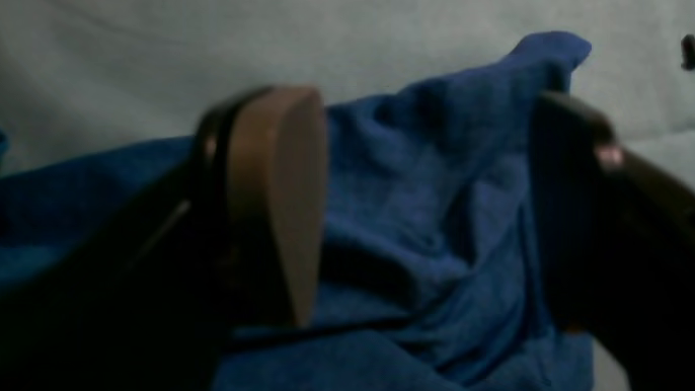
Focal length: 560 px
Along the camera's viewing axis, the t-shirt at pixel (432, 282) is 21.2cm out.
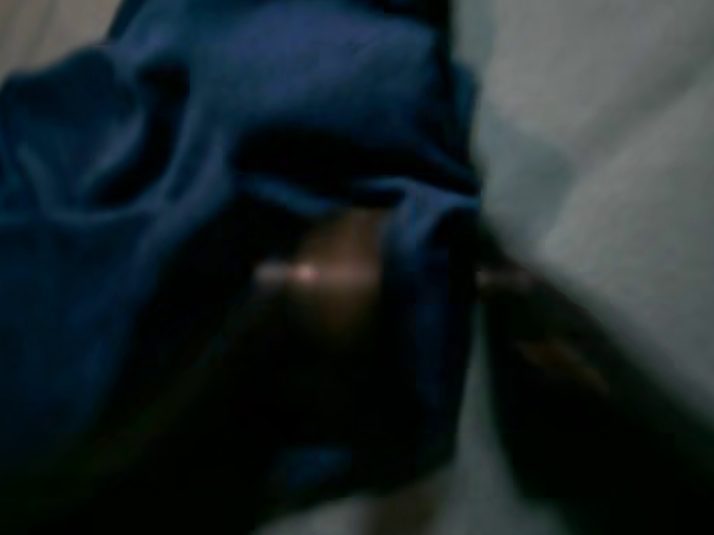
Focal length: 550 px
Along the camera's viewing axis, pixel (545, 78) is 10.7cm out.
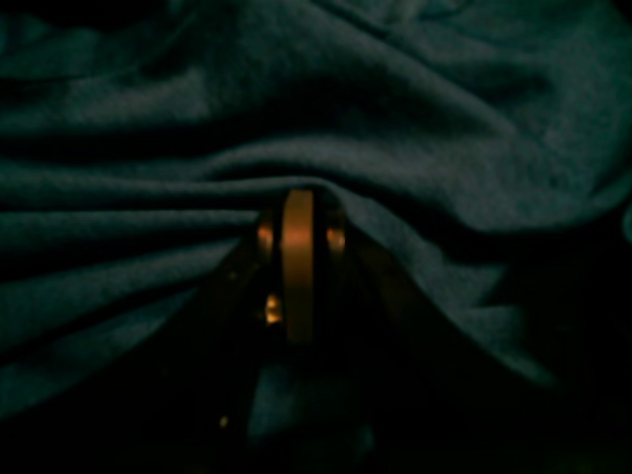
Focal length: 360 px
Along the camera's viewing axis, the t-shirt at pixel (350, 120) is 10.4cm out.
